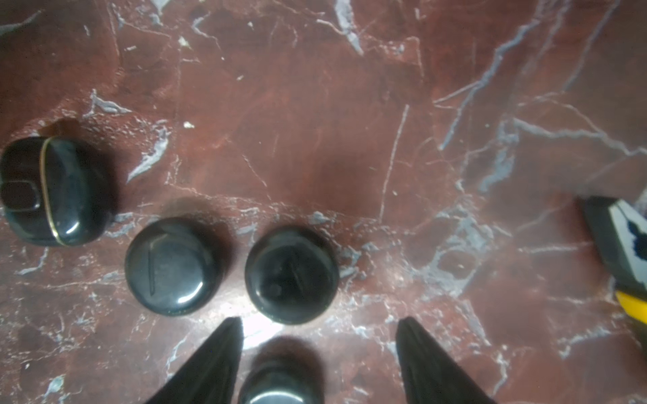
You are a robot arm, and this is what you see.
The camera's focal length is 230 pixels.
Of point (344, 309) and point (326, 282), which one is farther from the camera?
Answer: Point (344, 309)
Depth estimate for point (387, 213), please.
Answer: 12.7 cm
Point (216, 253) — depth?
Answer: 12.1 cm
